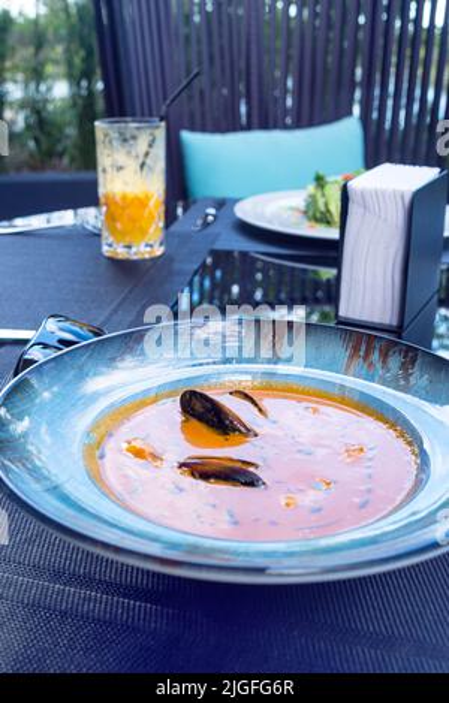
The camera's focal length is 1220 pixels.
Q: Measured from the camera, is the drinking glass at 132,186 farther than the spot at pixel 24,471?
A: yes
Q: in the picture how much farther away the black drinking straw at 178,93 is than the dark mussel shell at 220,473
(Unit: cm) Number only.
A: 47.7
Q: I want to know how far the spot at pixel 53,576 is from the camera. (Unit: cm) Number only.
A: 75.8
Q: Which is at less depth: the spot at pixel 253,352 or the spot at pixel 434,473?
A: spot at pixel 434,473
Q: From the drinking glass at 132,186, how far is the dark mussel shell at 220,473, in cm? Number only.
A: 54.9
